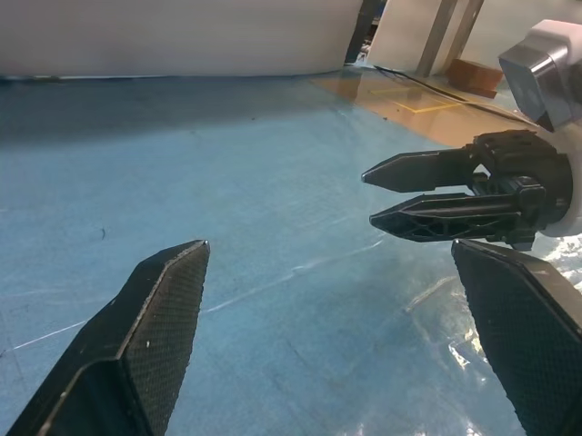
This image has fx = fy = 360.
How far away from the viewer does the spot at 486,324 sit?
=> ~0.09 meters
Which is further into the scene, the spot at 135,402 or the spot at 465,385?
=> The spot at 465,385
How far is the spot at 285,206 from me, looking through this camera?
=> ~0.33 meters
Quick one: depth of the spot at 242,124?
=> ~0.47 meters
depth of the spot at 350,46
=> ~0.86 meters
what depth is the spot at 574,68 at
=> ~0.16 meters
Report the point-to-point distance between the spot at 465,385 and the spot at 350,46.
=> ~0.85 meters
